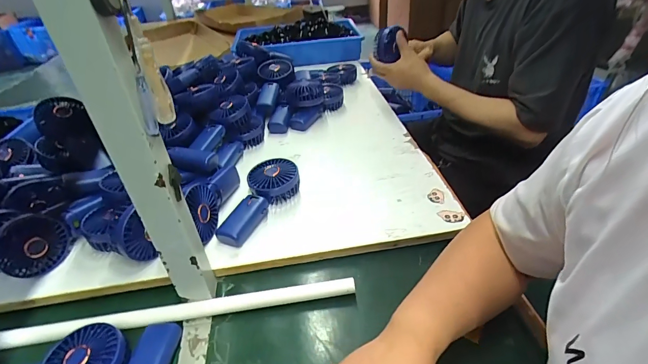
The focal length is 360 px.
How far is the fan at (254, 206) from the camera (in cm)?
59.8
